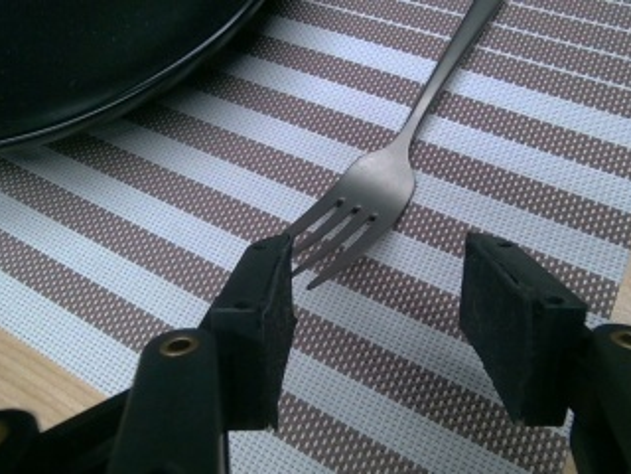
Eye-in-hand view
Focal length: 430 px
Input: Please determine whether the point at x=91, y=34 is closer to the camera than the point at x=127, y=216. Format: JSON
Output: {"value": false}
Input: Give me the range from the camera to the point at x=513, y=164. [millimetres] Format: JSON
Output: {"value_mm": 135}
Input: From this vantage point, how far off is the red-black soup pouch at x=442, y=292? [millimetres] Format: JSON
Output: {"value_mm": null}
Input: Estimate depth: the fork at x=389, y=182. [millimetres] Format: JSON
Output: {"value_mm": 139}
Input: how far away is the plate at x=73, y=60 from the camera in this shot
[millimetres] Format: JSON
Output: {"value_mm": 174}
